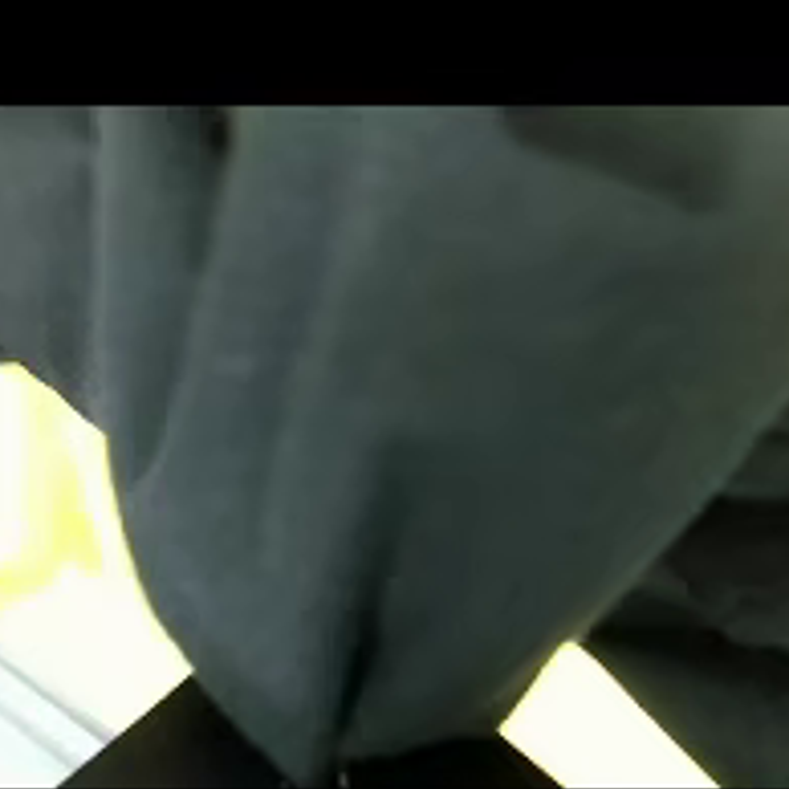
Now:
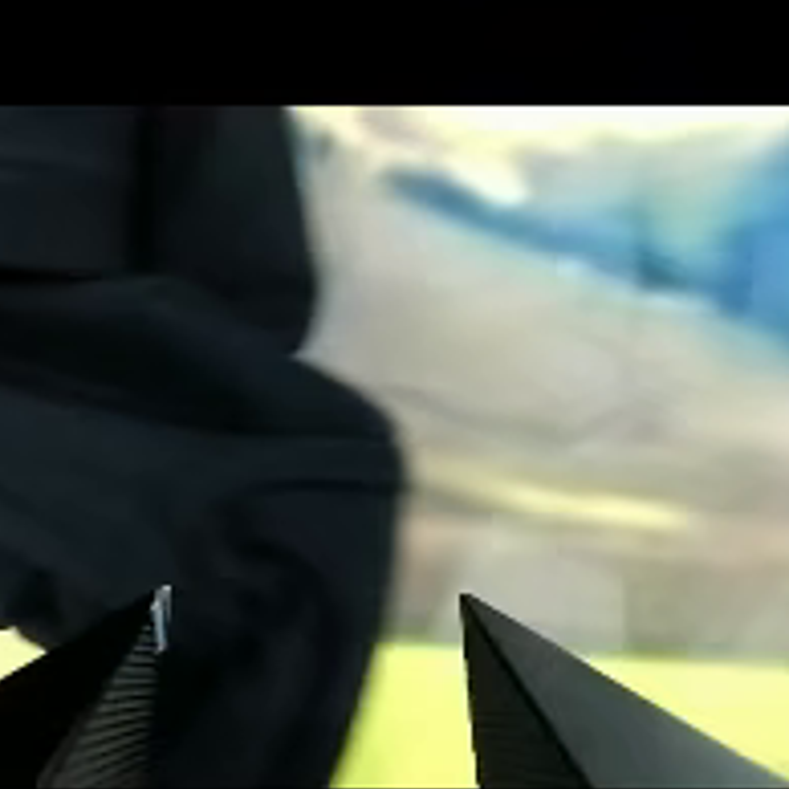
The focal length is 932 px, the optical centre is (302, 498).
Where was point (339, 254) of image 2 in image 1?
out of view
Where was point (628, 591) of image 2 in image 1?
out of view
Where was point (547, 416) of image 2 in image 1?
out of view
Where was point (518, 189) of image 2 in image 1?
out of view
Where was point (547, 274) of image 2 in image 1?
out of view
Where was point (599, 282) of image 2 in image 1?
out of view
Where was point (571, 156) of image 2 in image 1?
out of view
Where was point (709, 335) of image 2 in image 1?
out of view
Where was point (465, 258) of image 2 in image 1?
out of view
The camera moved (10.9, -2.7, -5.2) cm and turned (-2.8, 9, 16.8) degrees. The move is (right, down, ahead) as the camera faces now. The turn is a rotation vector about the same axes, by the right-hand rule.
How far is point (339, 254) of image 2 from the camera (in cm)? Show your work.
Match in image 1: out of view, so can't triangulate
Depth ≈ 24.1 cm
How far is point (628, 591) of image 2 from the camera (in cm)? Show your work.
Match in image 1: out of view, so can't triangulate
Depth ≈ 23.4 cm
